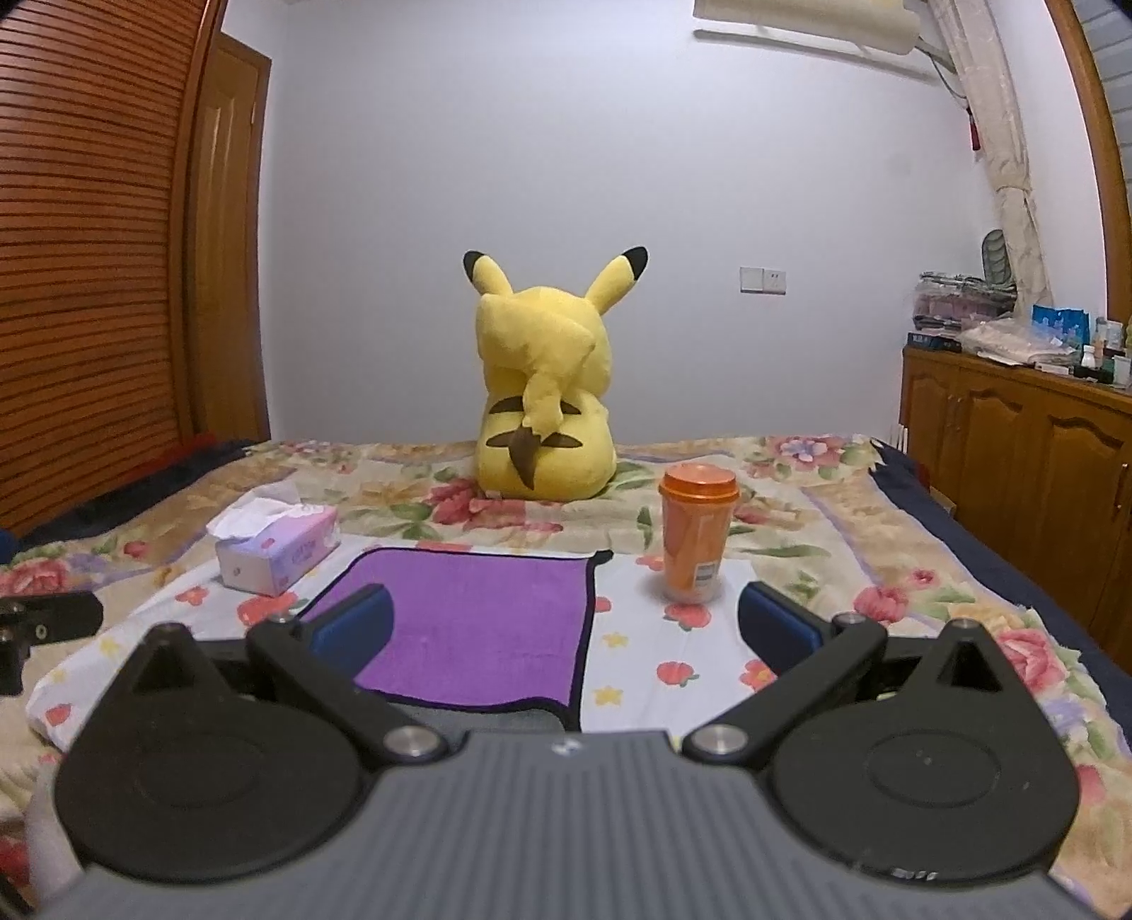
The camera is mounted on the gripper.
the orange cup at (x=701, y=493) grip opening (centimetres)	6
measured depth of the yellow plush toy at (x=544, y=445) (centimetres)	82
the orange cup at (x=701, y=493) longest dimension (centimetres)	14
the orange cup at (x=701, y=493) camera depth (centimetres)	49
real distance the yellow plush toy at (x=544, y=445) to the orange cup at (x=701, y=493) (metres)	0.38
